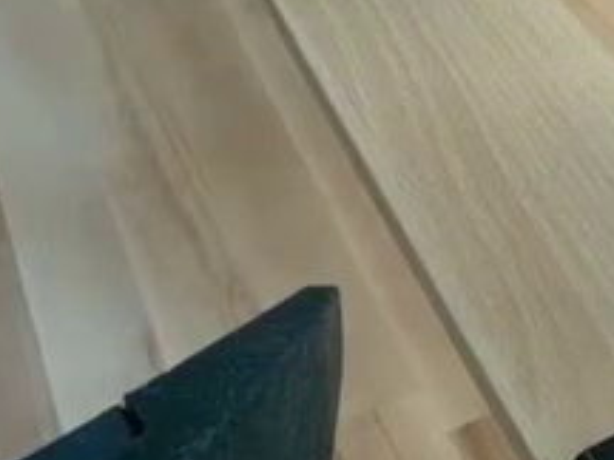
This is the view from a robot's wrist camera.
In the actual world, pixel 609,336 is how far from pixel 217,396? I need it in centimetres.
17.0 cm
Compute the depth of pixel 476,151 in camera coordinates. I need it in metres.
0.266 m
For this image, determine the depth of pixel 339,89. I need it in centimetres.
28.5 cm
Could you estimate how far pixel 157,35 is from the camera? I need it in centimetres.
51.7 cm
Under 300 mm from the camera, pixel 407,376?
no
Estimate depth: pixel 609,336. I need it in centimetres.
22.7 cm
